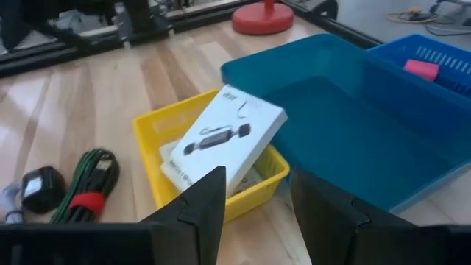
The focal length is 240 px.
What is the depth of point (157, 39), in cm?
58.6
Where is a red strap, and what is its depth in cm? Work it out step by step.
Pixel: (90, 199)
Endpoints: (73, 198), (103, 206)
Size in the image = sqrt((103 - 73)**2 + (206 - 198)**2) = 31 px
Physical size ~ 3.1 cm
Distance from the camera = focal length * physical size / size in the image = 240 * 3.1 / 31 = 24.0 cm
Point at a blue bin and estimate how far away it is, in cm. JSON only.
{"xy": [375, 132], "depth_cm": 30.4}
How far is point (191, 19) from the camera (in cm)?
61.7
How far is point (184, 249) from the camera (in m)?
0.049
